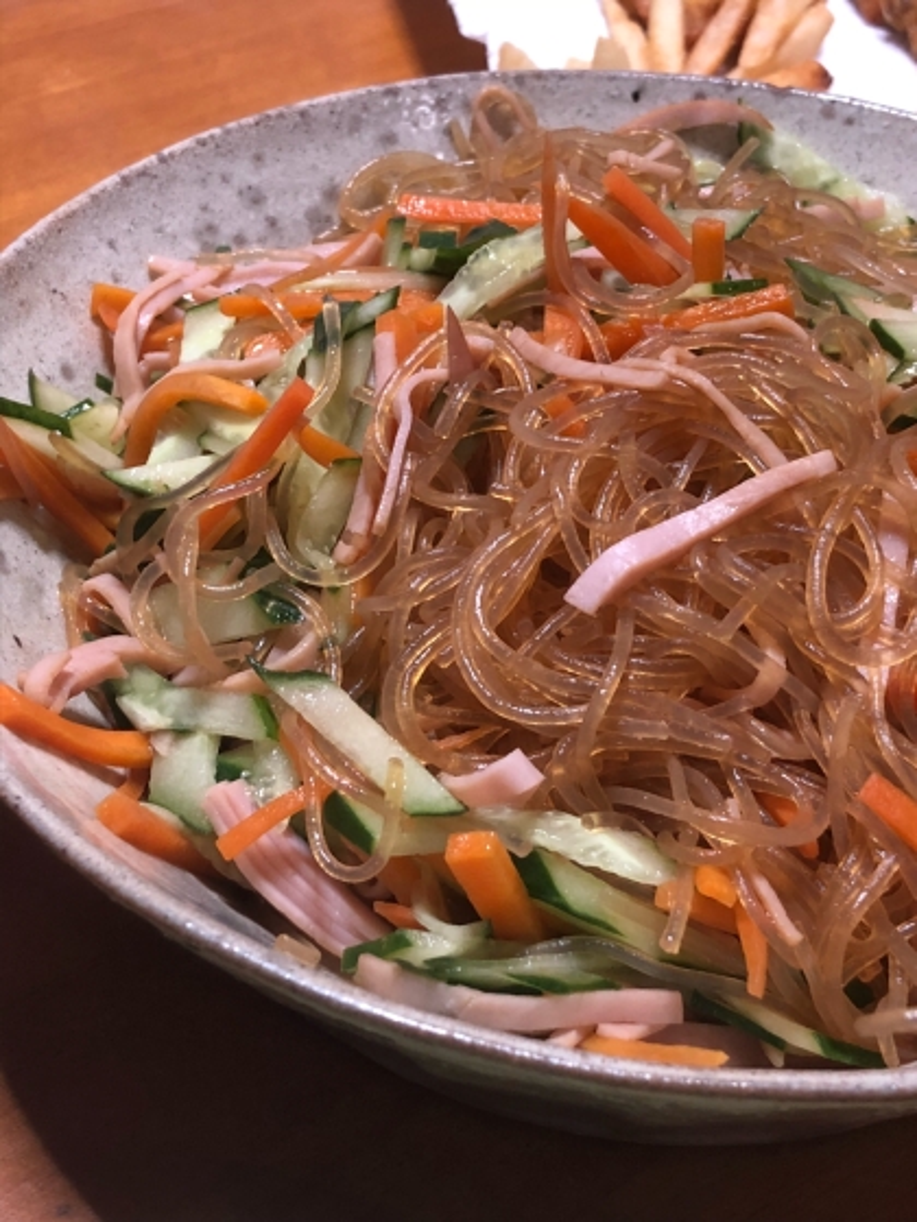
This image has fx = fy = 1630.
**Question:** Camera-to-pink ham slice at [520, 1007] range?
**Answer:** about 28.8 centimetres

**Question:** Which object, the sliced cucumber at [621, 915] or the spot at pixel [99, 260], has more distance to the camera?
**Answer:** the spot at pixel [99, 260]

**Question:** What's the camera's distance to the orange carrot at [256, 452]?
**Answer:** about 33.7 centimetres

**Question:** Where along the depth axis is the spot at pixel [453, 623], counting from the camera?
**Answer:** about 32.2 centimetres

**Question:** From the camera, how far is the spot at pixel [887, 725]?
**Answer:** about 31.0 centimetres

